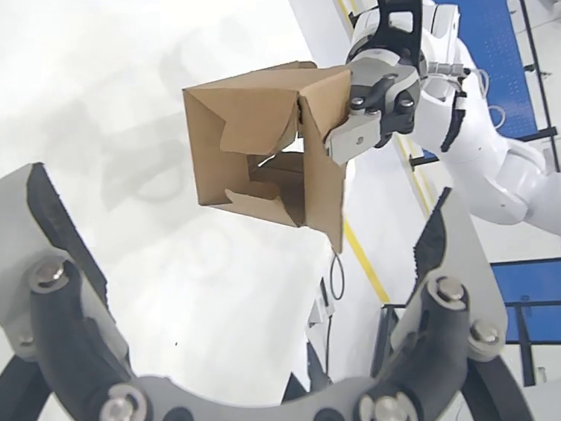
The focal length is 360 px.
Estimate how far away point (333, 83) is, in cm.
21.1
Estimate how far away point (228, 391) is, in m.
0.360
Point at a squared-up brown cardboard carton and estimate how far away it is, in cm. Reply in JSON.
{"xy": [241, 131], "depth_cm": 20.3}
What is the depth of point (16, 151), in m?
0.241
